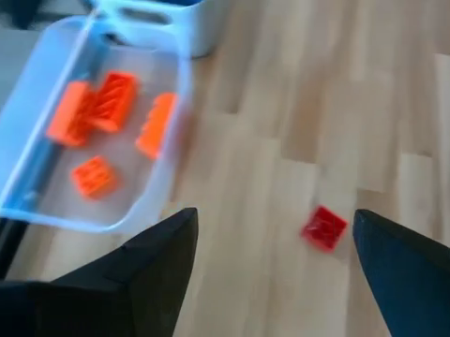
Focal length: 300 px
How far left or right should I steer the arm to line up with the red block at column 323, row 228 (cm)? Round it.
right by 5 cm

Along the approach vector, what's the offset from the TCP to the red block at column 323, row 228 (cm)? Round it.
15 cm

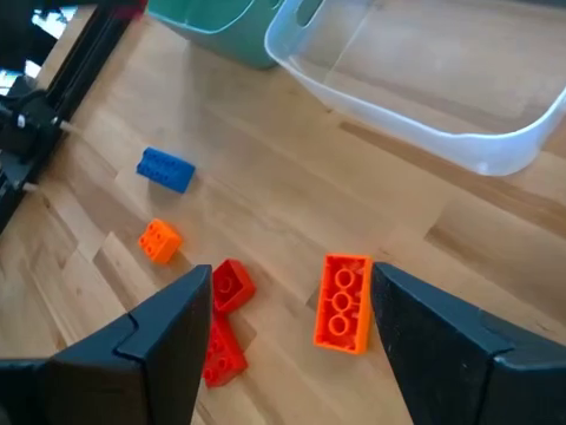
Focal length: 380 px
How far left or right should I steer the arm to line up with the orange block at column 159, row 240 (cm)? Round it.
left by 11 cm

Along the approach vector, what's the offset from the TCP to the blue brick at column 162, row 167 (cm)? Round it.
30 cm

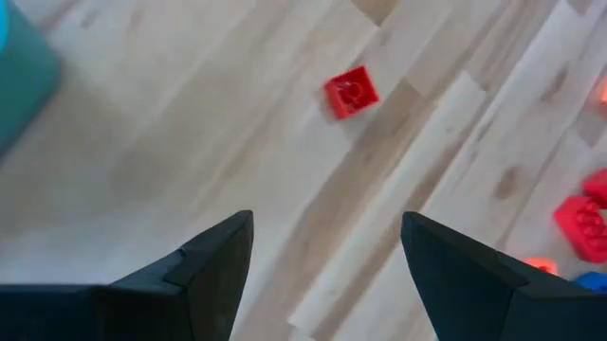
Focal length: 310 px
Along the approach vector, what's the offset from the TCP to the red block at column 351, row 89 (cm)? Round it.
16 cm

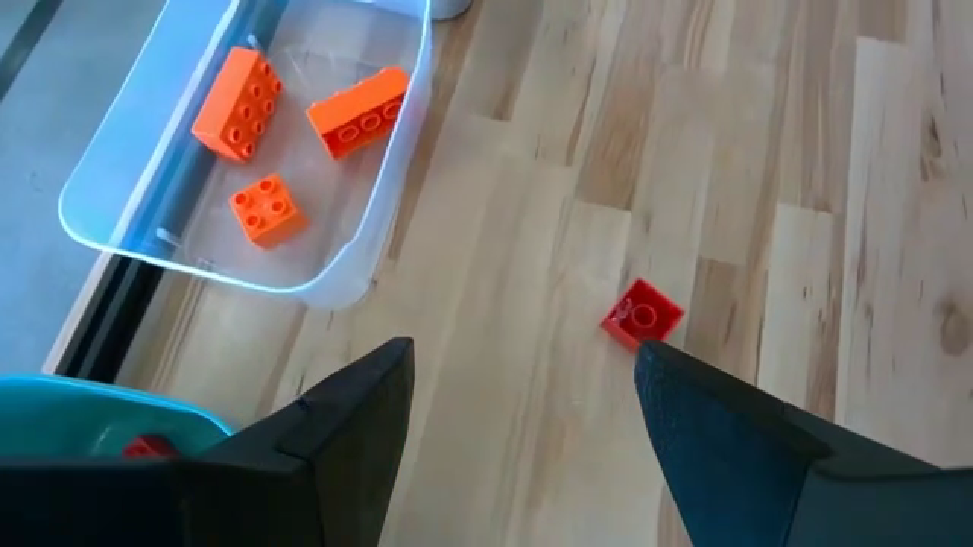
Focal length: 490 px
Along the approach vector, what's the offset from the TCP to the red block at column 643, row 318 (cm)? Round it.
16 cm

